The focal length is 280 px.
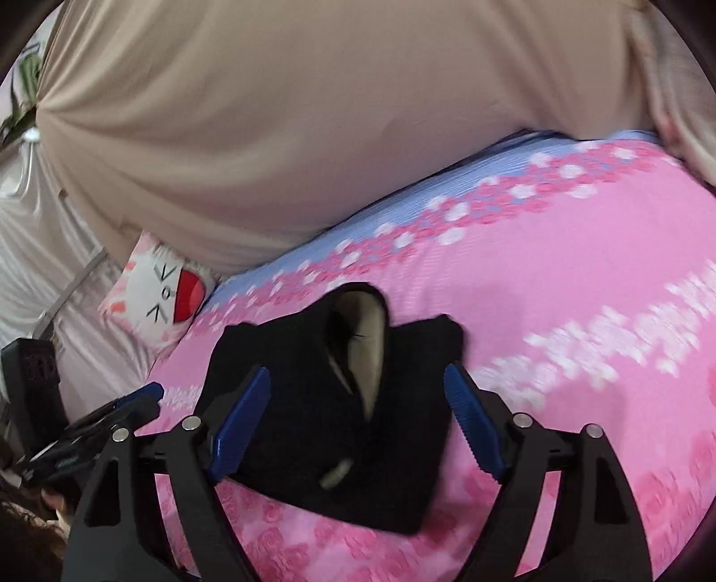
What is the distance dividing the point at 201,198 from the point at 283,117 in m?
0.27

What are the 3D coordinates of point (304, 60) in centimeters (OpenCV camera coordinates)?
(-6.8, -31.6, 26.9)

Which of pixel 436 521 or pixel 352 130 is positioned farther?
pixel 352 130

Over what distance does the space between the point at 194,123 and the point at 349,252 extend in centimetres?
39.2

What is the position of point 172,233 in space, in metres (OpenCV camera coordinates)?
(-0.483, -0.156, 0.601)

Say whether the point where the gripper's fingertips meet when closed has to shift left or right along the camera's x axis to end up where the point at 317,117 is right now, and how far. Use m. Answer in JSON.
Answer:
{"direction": "left", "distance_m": 0.055}

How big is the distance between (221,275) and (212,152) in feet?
1.47

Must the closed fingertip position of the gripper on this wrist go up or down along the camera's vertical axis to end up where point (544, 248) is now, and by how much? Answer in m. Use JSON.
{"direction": "up", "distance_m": 0.084}

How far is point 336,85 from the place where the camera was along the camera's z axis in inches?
11.66

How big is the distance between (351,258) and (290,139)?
0.23 m

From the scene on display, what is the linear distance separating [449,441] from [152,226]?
2.690 ft

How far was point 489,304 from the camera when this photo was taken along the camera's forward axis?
24.5 centimetres

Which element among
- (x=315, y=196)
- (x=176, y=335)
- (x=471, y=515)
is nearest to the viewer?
(x=471, y=515)

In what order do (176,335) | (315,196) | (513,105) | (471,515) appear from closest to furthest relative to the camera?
(471,515), (513,105), (315,196), (176,335)

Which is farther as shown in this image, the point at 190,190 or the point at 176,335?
the point at 176,335

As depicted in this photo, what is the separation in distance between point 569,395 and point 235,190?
55.0 cm

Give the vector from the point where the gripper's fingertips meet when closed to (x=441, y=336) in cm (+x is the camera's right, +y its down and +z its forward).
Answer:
(7.5, 0.1, 9.9)

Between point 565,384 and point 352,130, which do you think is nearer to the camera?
point 565,384

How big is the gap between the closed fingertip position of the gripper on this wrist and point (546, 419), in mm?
136

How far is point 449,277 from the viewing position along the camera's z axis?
0.31 meters

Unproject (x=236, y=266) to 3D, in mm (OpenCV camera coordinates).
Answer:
(-327, -73, 714)

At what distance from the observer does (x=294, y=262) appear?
64.4 centimetres

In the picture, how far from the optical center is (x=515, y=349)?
191mm

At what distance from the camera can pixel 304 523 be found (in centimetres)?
17.5

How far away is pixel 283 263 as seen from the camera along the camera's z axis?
0.69 metres

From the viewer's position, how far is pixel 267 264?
0.77m

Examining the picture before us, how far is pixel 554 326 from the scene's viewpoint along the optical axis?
179 mm
